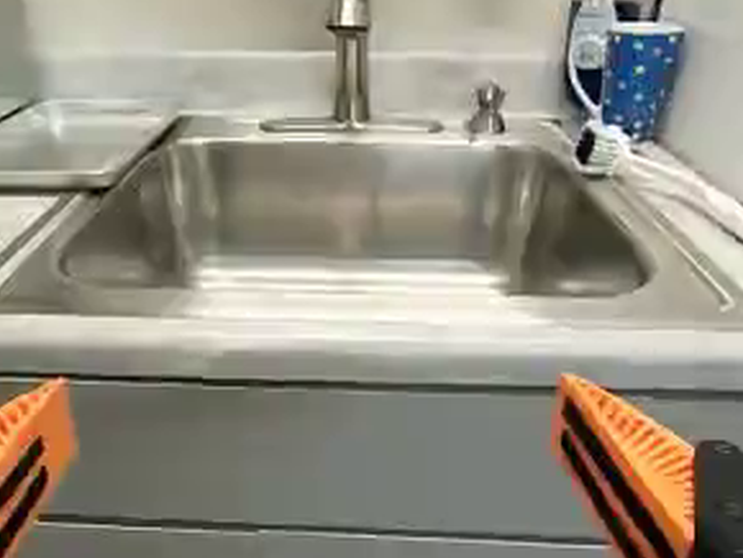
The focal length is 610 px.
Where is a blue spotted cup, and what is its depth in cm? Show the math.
Position in the image: (646, 49)
Edge pixels: (606, 69), (671, 85)
Apparent size = sqrt((671 - 606)^2 + (85 - 69)^2) = 67 px
Physical size: about 7.9 cm
Depth = focal length * physical size / apparent size = 610 * 7.9 / 67 = 71.9 cm
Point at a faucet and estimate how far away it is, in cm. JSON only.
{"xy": [349, 19], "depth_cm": 79.3}
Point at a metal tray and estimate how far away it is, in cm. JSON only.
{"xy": [65, 142], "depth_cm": 83.9}
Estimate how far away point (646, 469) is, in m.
0.134
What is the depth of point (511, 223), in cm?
83.6
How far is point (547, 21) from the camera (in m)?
0.893
